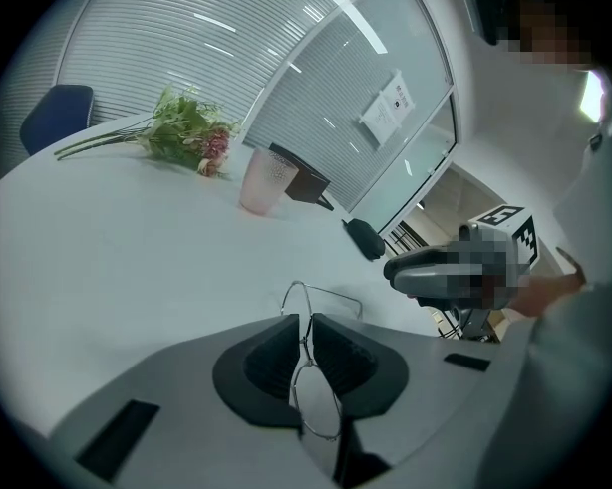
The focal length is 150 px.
farther item, point (440, 259) vs point (398, 127) = point (398, 127)
direct distance point (322, 324)–point (440, 259) = 18.3 cm
depth separation point (322, 324) to point (289, 203) = 28.9 cm
